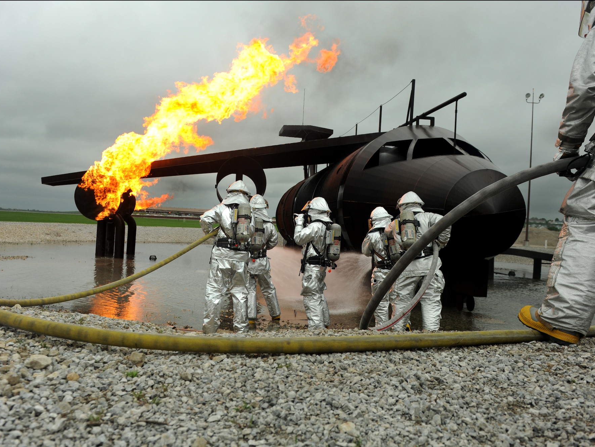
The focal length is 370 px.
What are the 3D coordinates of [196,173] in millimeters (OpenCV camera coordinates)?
(-3615, -1771, 13100)

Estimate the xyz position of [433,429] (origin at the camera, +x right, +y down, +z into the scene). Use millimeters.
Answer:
(777, 1172, 2136)

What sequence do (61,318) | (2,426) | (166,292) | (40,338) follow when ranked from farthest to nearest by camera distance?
1. (166,292)
2. (61,318)
3. (40,338)
4. (2,426)

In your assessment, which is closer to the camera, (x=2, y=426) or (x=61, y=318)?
(x=2, y=426)

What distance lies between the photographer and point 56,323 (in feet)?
9.87

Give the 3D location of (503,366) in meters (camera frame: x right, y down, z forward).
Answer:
(1.60, 1.11, 2.92)

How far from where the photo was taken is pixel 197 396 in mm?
2378

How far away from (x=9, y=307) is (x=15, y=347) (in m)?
2.06

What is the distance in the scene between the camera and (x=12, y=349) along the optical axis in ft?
9.39

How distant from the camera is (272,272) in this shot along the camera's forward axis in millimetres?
11935

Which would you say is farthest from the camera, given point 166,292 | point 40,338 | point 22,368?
point 166,292

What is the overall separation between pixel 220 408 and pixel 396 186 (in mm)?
5728

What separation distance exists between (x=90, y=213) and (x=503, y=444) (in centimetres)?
1546

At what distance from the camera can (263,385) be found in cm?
249

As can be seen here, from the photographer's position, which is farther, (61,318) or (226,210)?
(226,210)

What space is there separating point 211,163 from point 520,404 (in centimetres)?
1088

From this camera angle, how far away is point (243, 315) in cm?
571

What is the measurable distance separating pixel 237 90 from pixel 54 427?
10629 millimetres

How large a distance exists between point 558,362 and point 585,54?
2.58 m

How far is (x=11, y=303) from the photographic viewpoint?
15.6 feet

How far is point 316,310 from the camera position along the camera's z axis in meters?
6.15

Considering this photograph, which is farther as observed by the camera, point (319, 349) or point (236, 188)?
point (236, 188)

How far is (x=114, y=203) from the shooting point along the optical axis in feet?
46.2
